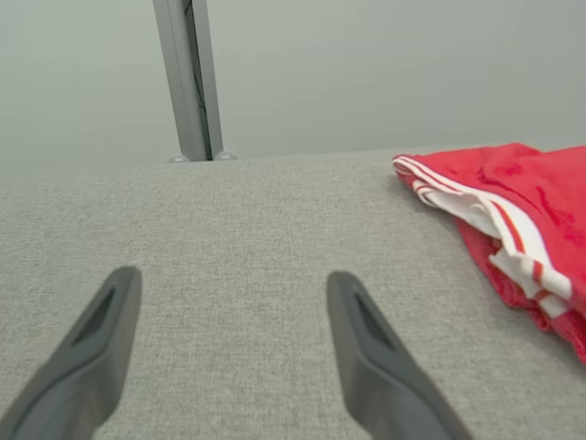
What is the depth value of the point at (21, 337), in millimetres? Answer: Approximately 211 mm.
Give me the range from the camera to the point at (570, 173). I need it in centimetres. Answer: Approximately 27.7 cm.
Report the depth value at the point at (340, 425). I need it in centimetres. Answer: Approximately 17.4 cm.
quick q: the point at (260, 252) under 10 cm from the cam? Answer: No.
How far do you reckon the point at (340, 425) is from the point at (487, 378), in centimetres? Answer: Approximately 6.4 cm.
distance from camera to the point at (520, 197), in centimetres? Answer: Approximately 25.5 cm.
